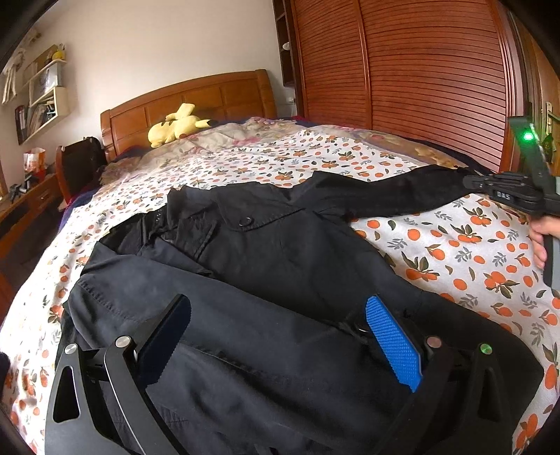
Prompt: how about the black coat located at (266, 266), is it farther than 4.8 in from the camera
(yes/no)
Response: yes

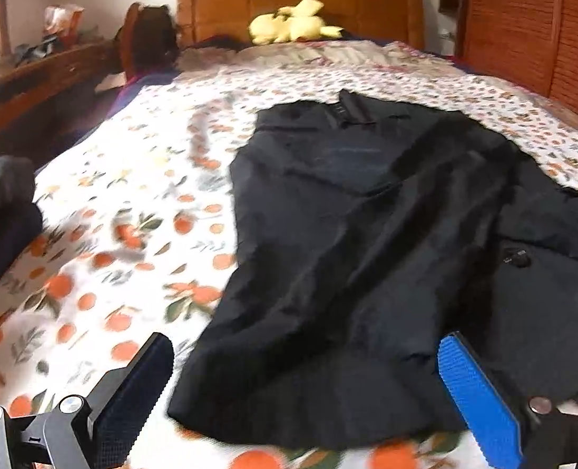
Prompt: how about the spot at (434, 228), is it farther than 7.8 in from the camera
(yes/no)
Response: yes

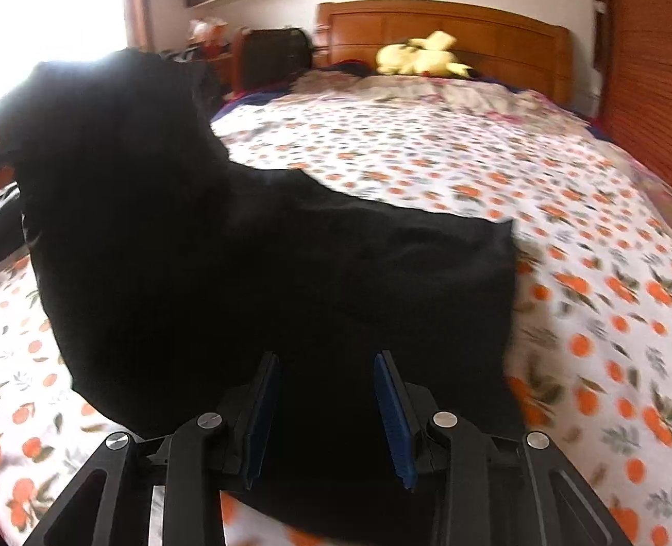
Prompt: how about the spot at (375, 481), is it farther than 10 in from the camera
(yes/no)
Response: no

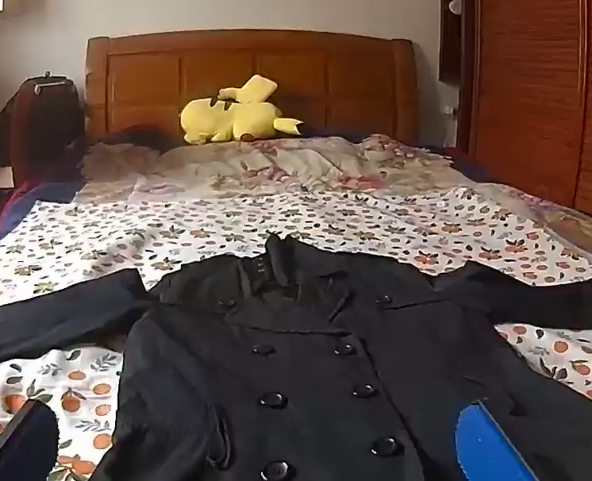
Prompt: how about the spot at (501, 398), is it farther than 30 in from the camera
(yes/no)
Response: no

